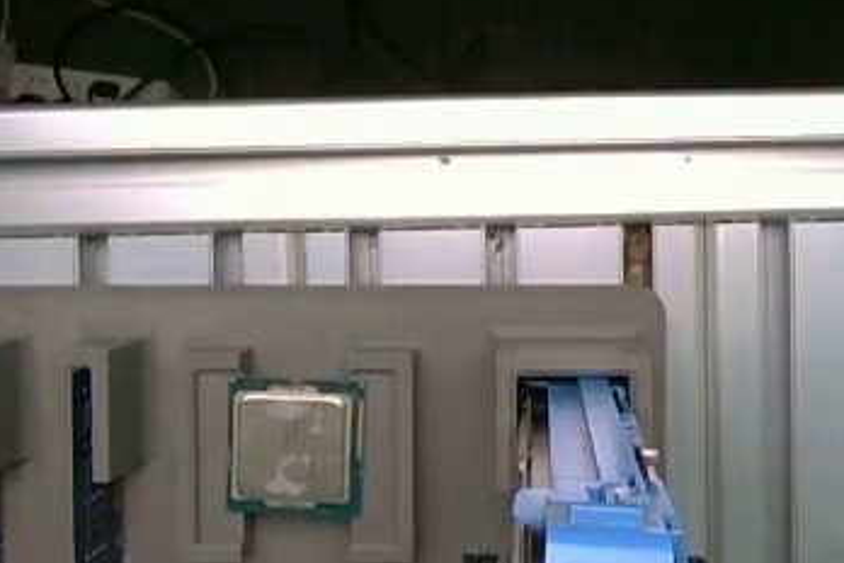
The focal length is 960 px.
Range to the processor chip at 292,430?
26.3 centimetres

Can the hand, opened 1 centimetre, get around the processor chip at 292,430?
nope

